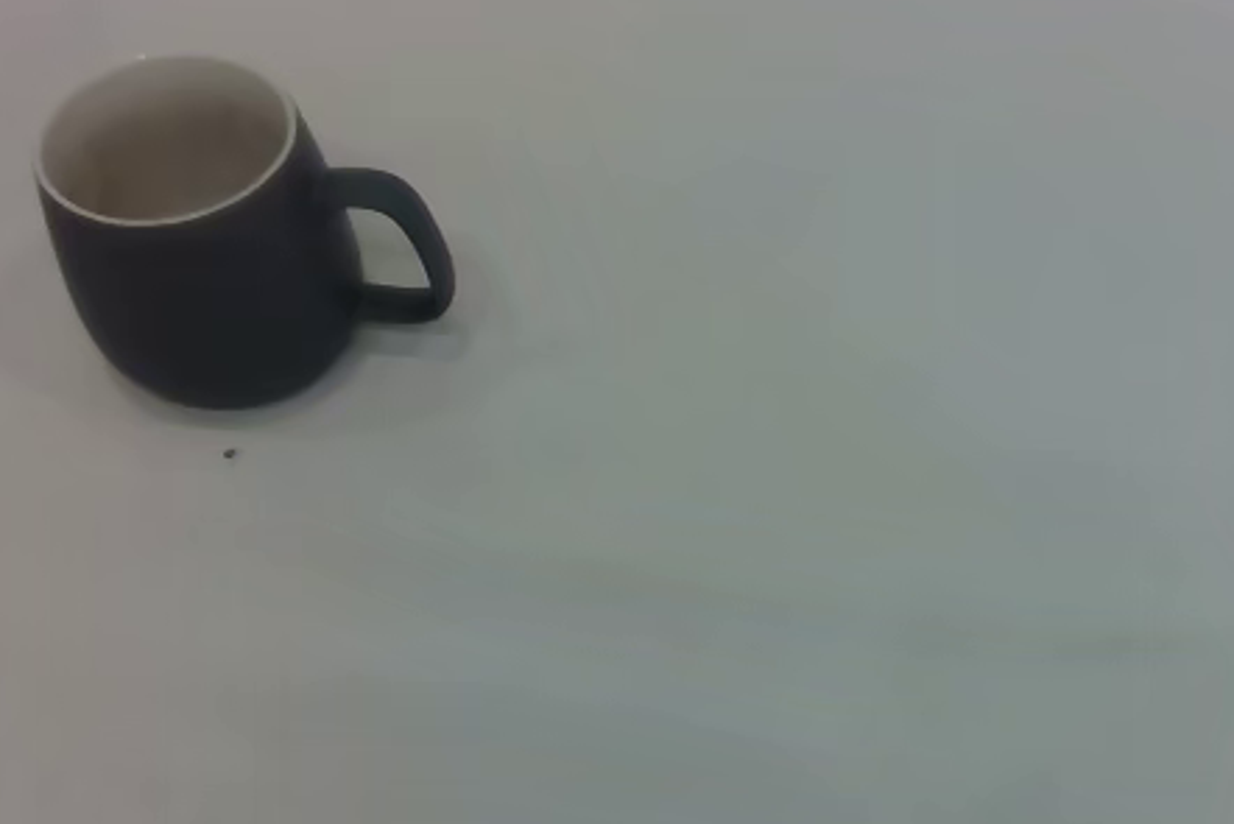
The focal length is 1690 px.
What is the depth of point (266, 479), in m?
0.57
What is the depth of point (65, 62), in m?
0.68
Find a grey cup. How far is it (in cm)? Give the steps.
Position in the image: (196, 238)
Opposite edges: (74, 302), (327, 165)
Size in pixels = sqrt((327 - 74)^2 + (302 - 165)^2) = 288 px
Physical size ≈ 9.3 cm
Distance from the camera = focal length * physical size / size in pixels = 1690 * 9.3 / 288 = 54.6 cm
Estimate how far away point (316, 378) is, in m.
0.59
